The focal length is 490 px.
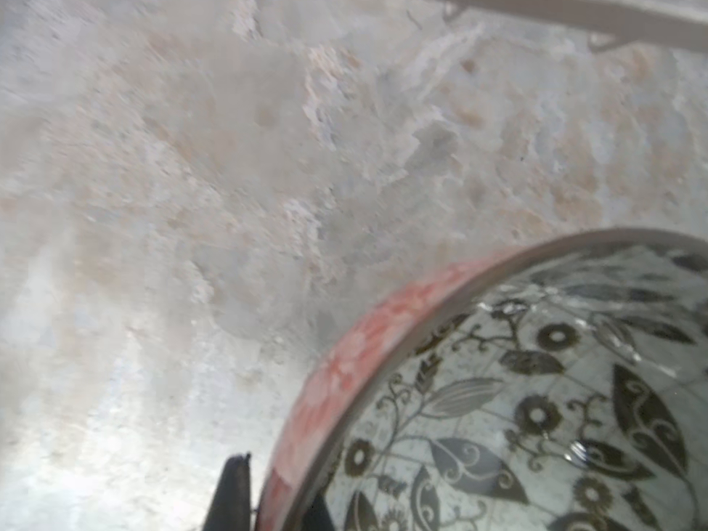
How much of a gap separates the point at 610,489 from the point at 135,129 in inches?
6.45

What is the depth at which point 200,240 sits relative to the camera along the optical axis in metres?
0.164

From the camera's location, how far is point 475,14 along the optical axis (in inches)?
6.68

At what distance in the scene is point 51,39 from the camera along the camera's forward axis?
15.2 cm

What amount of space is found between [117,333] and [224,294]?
40 mm

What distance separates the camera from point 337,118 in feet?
0.546

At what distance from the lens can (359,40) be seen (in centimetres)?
16.5

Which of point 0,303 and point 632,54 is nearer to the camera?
point 0,303

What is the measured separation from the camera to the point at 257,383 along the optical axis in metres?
0.169

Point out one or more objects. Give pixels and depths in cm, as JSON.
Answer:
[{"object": "black-white leaf bowl", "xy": [591, 448], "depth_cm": 12.8}]

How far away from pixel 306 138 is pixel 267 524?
0.119 meters

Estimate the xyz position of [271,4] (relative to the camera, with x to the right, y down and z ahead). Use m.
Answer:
(-0.029, -0.086, 0.161)

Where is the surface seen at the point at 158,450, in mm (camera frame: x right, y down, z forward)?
(-68, 59, 167)

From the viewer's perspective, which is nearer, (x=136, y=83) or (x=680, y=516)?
(x=680, y=516)

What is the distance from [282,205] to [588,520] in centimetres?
11.2

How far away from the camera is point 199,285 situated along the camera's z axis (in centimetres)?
16.5

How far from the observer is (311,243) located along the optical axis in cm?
16.8

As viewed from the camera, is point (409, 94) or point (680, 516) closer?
point (680, 516)
